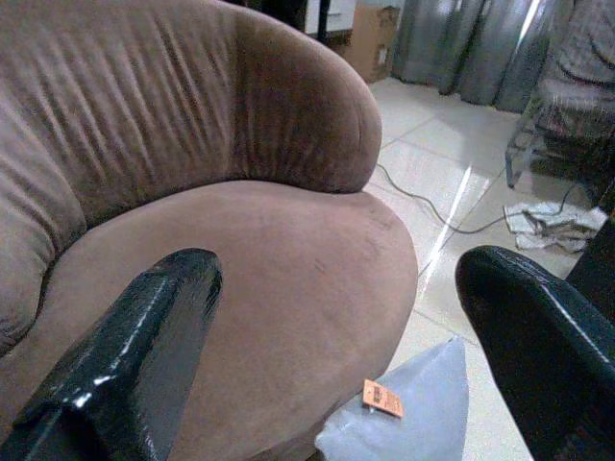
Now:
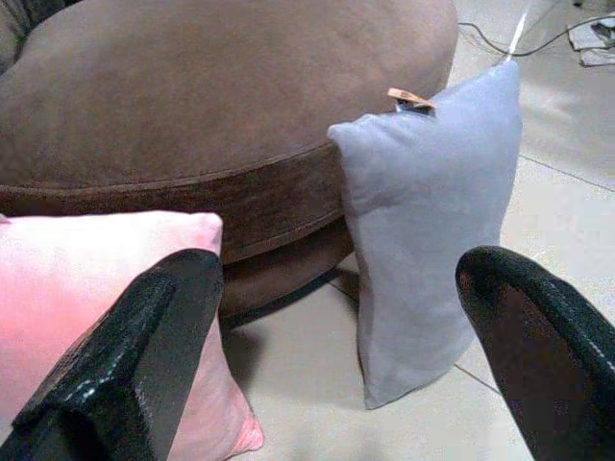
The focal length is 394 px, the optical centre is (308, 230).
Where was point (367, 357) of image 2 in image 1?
out of view
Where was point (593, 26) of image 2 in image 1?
[525, 213]
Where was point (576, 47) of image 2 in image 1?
[512, 229]
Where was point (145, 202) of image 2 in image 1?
out of view
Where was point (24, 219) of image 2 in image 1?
out of view
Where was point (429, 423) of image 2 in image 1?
out of view
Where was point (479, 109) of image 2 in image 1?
[434, 396]
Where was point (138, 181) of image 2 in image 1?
out of view
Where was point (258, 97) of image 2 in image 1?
[258, 393]
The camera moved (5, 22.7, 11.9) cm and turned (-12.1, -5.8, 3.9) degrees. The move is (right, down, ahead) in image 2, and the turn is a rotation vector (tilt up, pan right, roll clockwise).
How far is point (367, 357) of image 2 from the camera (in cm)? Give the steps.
Same point in image 1: out of view, so can't triangulate
Depth by eye ≈ 53.9 cm
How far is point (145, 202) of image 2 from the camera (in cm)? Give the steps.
Same point in image 1: out of view, so can't triangulate
Depth by eye ≈ 36.5 cm
